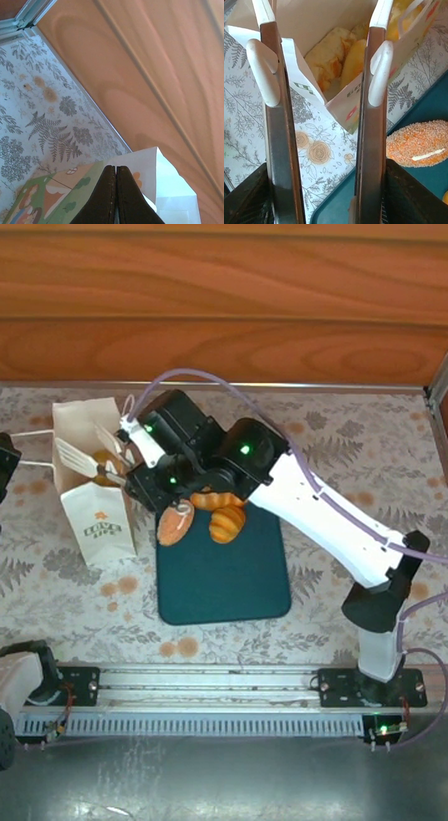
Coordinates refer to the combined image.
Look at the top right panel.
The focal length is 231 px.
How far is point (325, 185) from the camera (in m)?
0.384
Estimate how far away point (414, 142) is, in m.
0.322
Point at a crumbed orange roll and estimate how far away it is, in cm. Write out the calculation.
Pixel: (422, 142)
Endpoints: (421, 122), (426, 166)
Span in pixels = sqrt((426 - 421)**2 + (166 - 122)**2) = 44 px
Real span ~ 6.3 cm
Depth = focal length * real span / span in pixels = 231 * 6.3 / 44 = 33.1 cm
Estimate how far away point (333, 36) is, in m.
0.335
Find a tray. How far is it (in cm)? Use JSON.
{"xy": [440, 90], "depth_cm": 37.9}
